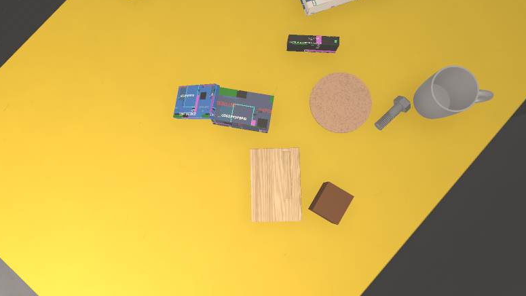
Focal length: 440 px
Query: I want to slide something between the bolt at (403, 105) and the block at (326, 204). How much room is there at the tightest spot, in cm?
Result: 12 centimetres
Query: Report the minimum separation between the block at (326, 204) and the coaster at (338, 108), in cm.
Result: 9 centimetres
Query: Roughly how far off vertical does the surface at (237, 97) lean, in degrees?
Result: 90 deg
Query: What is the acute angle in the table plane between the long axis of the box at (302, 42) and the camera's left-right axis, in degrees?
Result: 3 deg
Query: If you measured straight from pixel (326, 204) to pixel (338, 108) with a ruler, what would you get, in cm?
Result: 17 centimetres
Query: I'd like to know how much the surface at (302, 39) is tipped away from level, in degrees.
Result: 2 deg
